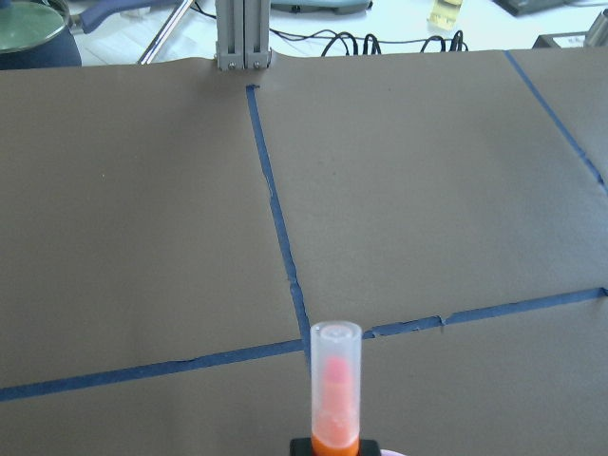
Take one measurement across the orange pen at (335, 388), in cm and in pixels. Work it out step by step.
Physical span ≈ 1.8 cm
Endpoints: (312, 388), (359, 388)
Span in the image = 359 − 312 = 47 px
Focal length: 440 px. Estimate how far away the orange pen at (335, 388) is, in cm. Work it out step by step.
Depth = focal length × physical span ÷ span in the image = 440 × 1.8 ÷ 47 = 16.9 cm
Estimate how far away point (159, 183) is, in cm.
45.8
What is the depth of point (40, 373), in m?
0.339
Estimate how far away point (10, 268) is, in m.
0.388
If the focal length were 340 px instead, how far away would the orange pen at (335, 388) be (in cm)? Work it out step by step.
Depth = focal length × physical span ÷ span in the image = 340 × 1.8 ÷ 47 = 13.0 cm
